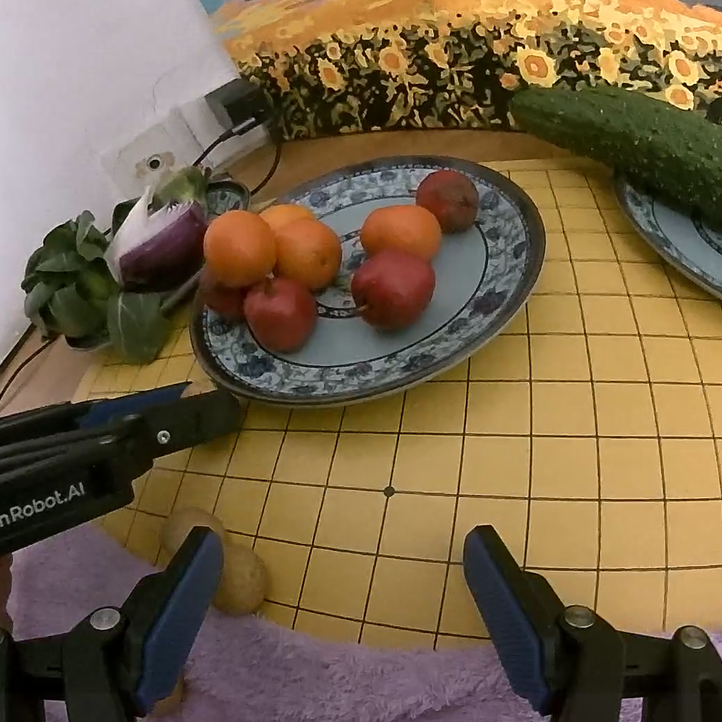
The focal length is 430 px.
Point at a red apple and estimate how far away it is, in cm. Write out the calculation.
Position in the image: (392, 285)
Endpoints: (353, 274), (428, 305)
Apparent size = √((428 - 353)² + (305 - 274)²) = 81 px
True size ≈ 3.1 cm
Distance = focal length × true size / apparent size = 430 × 3.1 / 81 = 16.5 cm
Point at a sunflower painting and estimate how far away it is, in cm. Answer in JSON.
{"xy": [357, 75], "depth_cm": 26.4}
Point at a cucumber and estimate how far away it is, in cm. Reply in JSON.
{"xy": [662, 163], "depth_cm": 12.7}
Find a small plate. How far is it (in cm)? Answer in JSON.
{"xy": [488, 267], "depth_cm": 16.9}
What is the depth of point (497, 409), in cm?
14.4
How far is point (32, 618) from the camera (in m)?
0.161
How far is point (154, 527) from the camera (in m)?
0.171
